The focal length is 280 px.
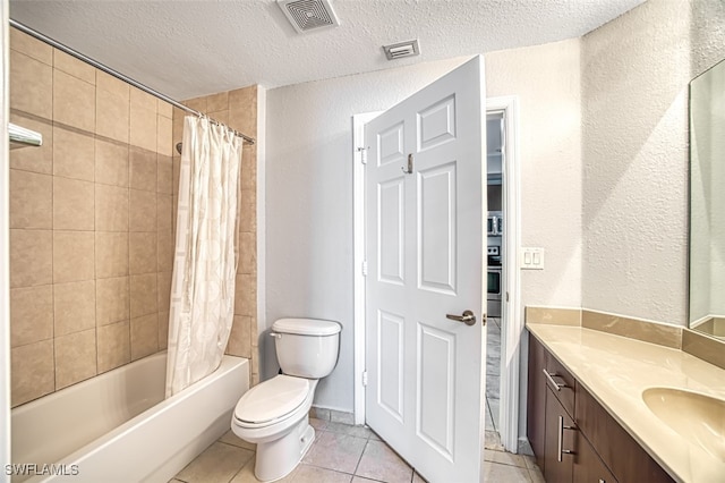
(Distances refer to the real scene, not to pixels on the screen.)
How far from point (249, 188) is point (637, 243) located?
2201 mm

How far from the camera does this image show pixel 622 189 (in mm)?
1354

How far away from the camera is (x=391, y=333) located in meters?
1.65

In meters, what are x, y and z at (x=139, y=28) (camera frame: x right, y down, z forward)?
(-1.13, -1.08, 1.42)

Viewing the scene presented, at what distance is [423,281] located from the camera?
4.73ft

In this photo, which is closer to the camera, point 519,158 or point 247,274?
point 519,158

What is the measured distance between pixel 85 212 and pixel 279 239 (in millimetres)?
1096

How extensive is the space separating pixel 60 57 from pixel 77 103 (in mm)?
226

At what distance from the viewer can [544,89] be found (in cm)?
155

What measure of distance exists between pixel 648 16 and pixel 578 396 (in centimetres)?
168

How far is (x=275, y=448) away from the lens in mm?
1448

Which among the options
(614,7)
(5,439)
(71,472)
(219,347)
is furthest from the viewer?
(219,347)

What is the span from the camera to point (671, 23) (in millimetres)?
1200

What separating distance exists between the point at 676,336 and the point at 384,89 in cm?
192

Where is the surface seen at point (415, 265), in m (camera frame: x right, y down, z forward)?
(0.28, 0.13, 1.48)

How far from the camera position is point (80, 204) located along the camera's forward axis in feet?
5.29

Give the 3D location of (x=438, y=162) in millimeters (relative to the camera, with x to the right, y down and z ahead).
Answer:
(365, -375, 1338)

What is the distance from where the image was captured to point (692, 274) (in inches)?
45.8

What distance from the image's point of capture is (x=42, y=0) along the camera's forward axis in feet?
4.03

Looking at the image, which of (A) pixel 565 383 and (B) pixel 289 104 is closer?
(A) pixel 565 383

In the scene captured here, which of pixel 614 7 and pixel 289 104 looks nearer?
pixel 614 7

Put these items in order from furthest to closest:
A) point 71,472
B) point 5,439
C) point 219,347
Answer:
1. point 219,347
2. point 71,472
3. point 5,439

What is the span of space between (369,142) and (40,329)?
80.5 inches
